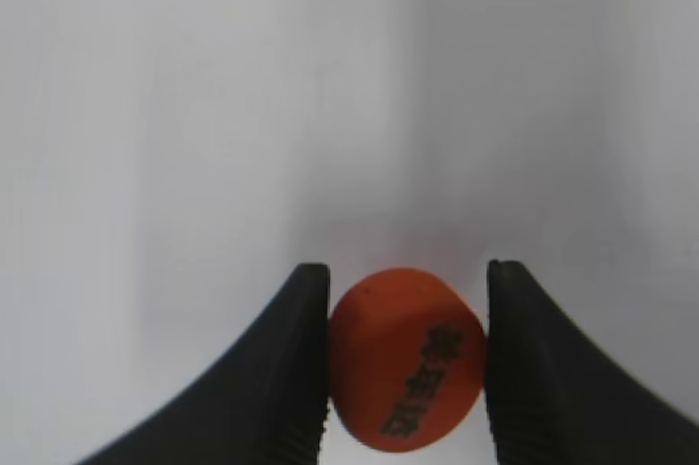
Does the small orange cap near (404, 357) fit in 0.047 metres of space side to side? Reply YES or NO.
YES

